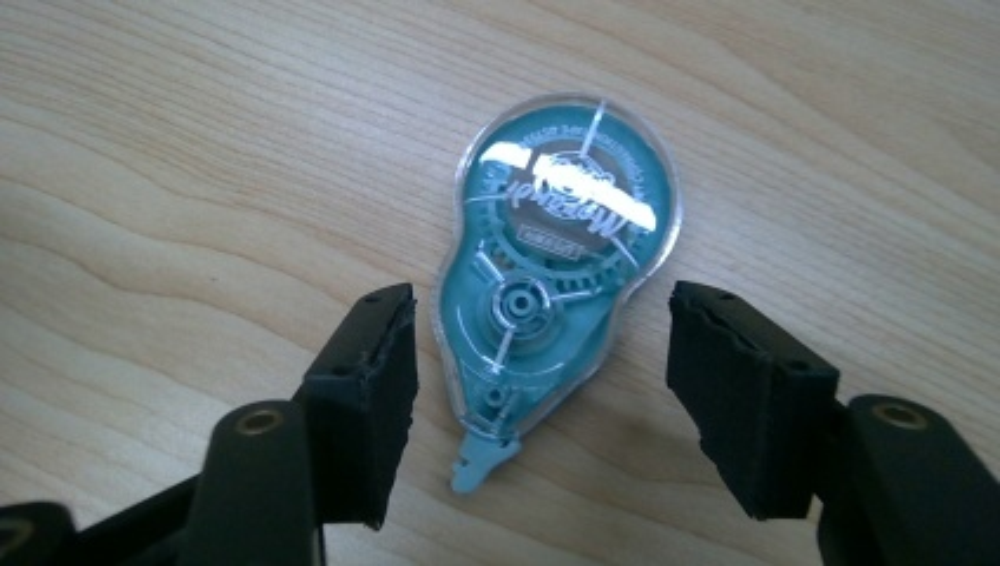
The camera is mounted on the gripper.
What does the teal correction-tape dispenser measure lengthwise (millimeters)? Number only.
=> 77
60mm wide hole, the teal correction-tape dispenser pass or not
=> Yes.
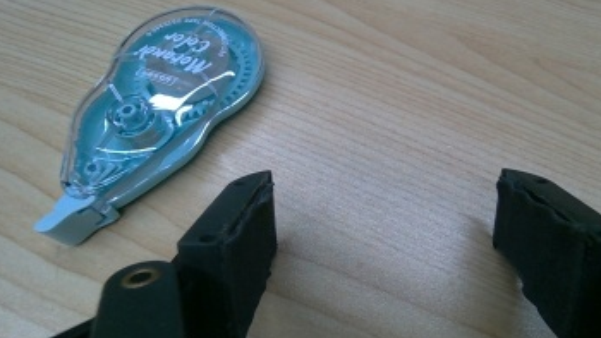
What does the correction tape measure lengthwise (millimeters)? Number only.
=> 82
